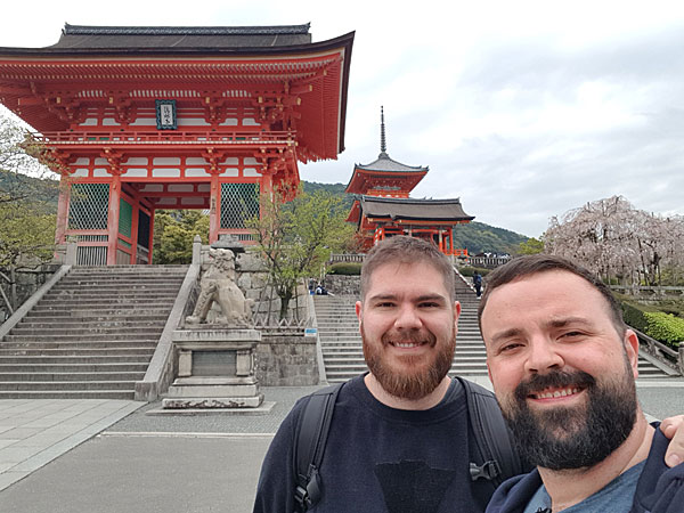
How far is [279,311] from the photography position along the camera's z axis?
14031mm

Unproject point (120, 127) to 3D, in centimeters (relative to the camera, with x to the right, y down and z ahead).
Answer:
(-877, -512, 1634)

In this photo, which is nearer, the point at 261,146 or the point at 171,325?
the point at 171,325

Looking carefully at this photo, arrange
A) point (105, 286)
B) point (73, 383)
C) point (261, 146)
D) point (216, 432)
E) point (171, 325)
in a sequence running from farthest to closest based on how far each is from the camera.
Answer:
point (261, 146) → point (105, 286) → point (171, 325) → point (73, 383) → point (216, 432)

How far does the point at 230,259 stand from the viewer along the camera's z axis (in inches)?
329

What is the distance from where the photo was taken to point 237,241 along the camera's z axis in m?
14.9

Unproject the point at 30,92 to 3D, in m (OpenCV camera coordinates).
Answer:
(-12.16, -6.38, 16.11)

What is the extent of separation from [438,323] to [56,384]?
9.86 metres

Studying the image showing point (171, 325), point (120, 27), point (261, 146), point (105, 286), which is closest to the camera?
point (171, 325)

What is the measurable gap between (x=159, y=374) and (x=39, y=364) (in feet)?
10.1

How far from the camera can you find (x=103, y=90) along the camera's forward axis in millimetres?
15930

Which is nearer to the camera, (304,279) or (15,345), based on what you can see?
(15,345)

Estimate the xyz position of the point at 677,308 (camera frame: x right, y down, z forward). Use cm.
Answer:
(1364, 211, 1678)

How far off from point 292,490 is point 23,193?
1291 centimetres

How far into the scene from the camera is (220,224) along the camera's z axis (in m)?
15.5

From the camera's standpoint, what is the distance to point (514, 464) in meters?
1.38

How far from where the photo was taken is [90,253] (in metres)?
15.1

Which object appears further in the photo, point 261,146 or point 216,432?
point 261,146

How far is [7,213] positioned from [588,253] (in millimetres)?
24062

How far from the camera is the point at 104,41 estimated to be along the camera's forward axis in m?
20.0

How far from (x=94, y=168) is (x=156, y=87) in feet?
12.9

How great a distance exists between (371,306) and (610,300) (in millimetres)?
739

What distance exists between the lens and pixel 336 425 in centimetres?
149
